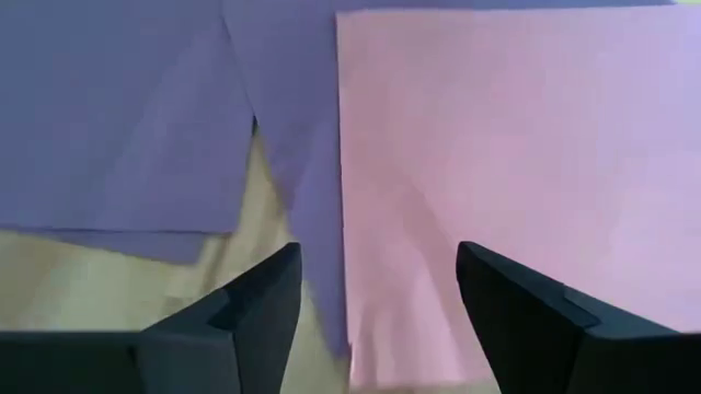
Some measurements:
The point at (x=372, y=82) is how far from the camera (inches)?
8.7 inches
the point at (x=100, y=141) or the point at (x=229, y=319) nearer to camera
the point at (x=229, y=319)
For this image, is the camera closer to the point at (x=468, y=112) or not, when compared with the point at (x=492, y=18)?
yes
